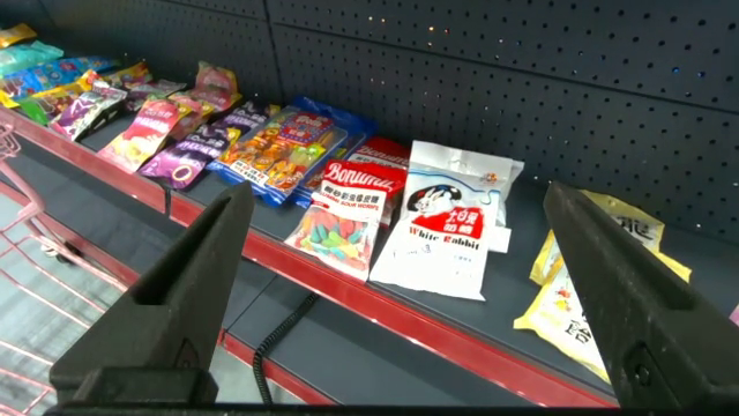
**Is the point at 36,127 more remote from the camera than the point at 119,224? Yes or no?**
No.

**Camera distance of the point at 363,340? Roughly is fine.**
33 in.

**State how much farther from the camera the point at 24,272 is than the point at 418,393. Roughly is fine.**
14 in.

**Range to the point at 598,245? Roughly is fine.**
4 in.

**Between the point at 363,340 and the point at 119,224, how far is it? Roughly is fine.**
31 in.

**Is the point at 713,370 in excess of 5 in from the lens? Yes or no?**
No.

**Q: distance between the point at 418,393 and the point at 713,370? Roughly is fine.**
30 in.

